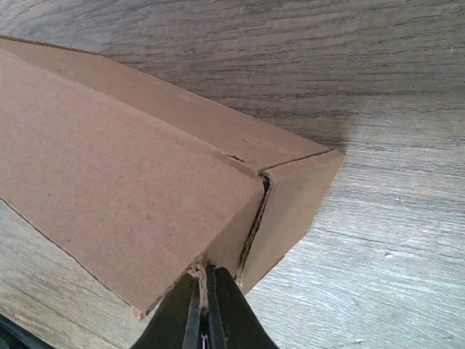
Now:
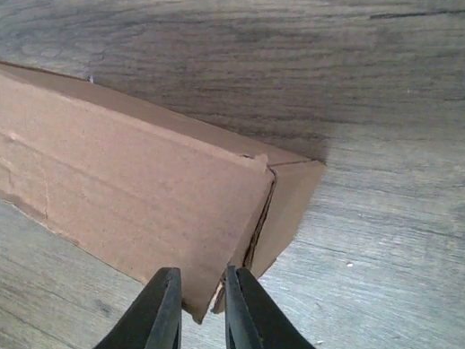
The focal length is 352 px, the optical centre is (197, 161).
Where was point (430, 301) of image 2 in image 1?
out of view
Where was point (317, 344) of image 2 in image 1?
[355, 344]
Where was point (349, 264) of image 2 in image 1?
[388, 255]
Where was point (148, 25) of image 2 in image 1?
[153, 7]
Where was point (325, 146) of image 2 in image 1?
[353, 124]
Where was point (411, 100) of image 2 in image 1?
[456, 60]
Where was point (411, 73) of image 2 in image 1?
[455, 28]
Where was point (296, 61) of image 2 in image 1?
[314, 29]
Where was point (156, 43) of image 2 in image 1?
[163, 26]
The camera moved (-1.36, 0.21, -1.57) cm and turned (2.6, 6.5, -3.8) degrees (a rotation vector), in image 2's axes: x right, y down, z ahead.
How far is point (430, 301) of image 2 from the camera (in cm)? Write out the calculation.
Same point in image 1: out of view, so can't triangulate
Depth ≈ 17.1 cm
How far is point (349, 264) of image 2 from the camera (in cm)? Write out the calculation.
Same point in image 1: (388, 255)
Lens distortion: small
Corrected for the turn = (388, 255) rotated by (-2.6, -6.5, 3.8) degrees = (335, 278)
Disparity in x = 335 - 349 = -14 px
Pixels from centre = 335 - 197 = 138 px
Depth = (focal length × move right - pixels from centre × move ahead) / disparity = (352 × (-1.36) - 138 × (-1.57)) / (-14) = (-478.72 - (-216.66)) / (-14) = -262.06 / (-14) = 18.7 cm
